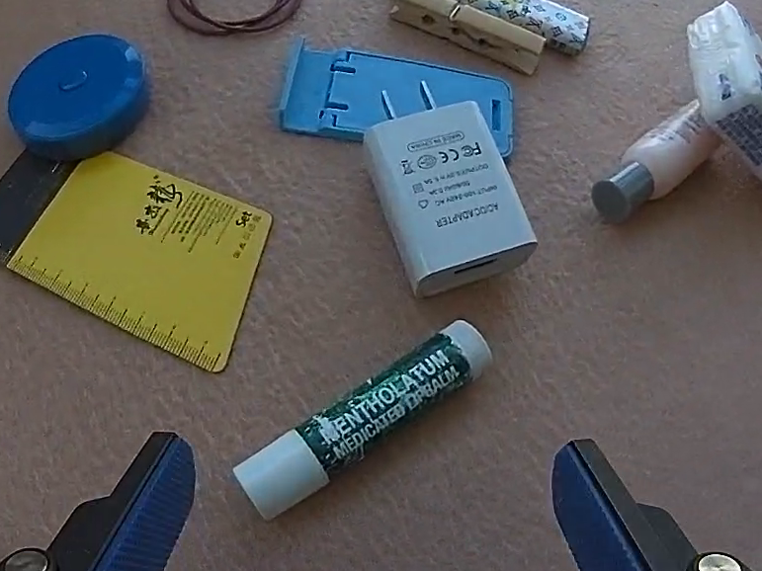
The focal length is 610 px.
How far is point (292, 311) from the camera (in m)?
0.167
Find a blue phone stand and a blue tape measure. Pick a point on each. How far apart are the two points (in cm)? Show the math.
Blue phone stand: at (360, 90), depth ≈ 19.7 cm
Blue tape measure: at (78, 93), depth ≈ 17.5 cm
Offset across the image ≈ 9.2 cm
Depth offset = 19.7 − 17.5 = 2.2 cm
Straight-line distance = √(offset across the image² + depth offset²) = √(9.2² + 2.2²) = 9.5 cm
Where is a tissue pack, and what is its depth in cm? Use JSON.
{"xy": [761, 109], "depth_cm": 16.5}
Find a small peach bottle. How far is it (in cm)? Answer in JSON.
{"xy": [656, 159], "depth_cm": 18.4}
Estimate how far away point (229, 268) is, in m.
0.169
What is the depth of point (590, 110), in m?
0.213
